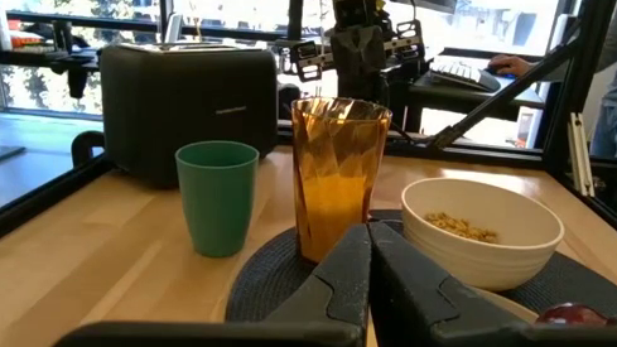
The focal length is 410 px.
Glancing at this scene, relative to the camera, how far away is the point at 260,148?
0.655 meters

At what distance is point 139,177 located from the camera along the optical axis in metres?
0.554

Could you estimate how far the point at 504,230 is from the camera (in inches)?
16.96

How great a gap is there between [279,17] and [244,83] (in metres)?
2.921

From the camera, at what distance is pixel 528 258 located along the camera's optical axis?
1.085 feet

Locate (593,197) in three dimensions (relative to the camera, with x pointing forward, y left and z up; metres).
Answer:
(0.621, -0.450, -0.038)

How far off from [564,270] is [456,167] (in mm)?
312

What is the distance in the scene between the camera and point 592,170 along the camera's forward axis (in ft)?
2.373

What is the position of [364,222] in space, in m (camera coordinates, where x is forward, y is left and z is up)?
(0.389, -0.053, -0.047)

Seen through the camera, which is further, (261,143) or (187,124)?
(261,143)

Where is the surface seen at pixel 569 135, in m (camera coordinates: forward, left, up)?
(0.687, -0.455, 0.066)

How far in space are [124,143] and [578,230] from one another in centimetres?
60.8

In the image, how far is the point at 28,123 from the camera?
3.518 m

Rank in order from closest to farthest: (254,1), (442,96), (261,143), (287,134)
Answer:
(261,143), (287,134), (442,96), (254,1)

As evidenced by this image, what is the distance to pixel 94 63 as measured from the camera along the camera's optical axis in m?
2.029

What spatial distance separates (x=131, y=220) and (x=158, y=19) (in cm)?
327.9

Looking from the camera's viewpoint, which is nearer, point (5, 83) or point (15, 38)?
point (15, 38)

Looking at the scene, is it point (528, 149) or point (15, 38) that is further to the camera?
point (15, 38)

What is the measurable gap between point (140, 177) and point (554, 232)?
1.600ft

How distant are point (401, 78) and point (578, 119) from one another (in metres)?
0.391

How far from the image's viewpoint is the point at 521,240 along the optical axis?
0.412 m

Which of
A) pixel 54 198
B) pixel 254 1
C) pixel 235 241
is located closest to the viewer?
pixel 235 241

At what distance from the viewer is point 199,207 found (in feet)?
1.265
